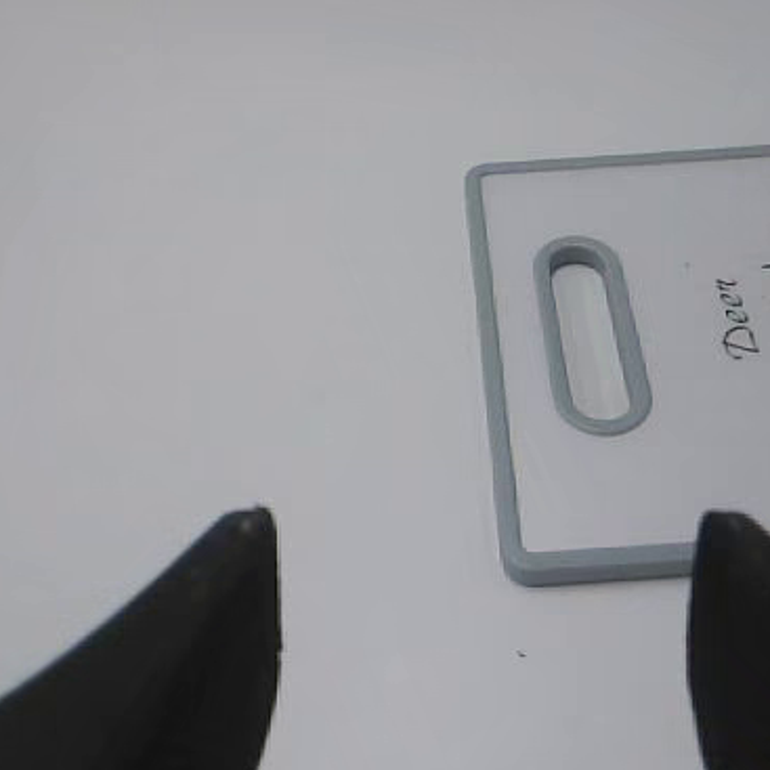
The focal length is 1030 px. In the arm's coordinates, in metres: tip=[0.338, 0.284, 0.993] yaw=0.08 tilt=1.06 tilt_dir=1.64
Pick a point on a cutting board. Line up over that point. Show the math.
Cutting board: pixel (699, 347)
Spot straight below the gripper: below the image
Offset right in the image: about 0.102 m
Offset up in the image: about 0.225 m
Image right, in the arm's axes = (cos(yaw), sin(yaw)) = (cos(0.08), sin(0.08)) = (0.997, 0.080)
Image up, in the arm's axes = (-sin(yaw), cos(yaw)) = (-0.080, 0.997)
Move = offset right * image right + offset up * image up = 0.102 * (0.997, 0.080) + 0.225 * (-0.080, 0.997) = (0.084, 0.232) m
Target = tip + move = (0.338, 0.284) + (0.084, 0.232) = (0.422, 0.516) m
Length of the move = sqrt(0.084^2 + 0.232^2) = 0.247 m
Lined up already (within 0.02 m)? 0.247 >= 0.02, so no
